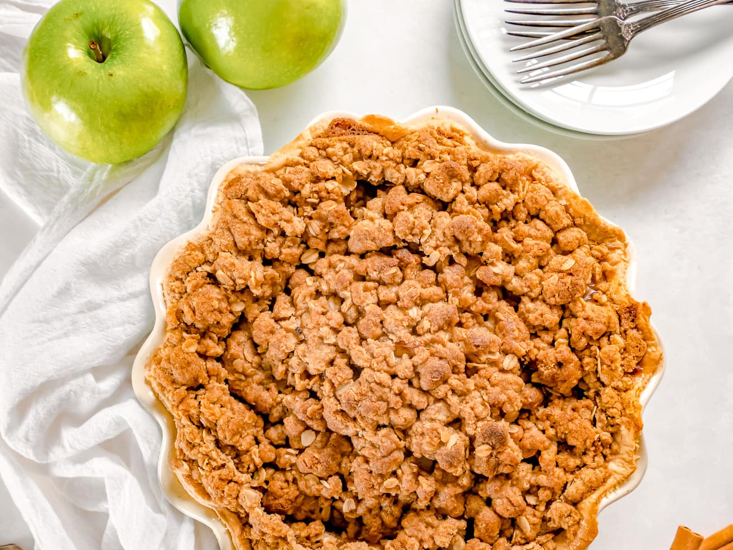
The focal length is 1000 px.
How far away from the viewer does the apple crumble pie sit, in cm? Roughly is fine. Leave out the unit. 45
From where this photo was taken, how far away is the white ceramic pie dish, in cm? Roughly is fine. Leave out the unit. 47
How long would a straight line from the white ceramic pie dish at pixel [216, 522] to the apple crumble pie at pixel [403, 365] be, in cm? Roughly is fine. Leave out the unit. 12
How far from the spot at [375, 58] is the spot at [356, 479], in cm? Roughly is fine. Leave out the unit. 24
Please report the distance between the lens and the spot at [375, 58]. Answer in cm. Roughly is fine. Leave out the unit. 55
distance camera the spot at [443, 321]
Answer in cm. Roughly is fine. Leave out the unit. 45
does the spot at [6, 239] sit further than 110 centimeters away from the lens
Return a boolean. false
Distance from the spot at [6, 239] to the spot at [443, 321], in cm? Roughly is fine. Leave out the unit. 26
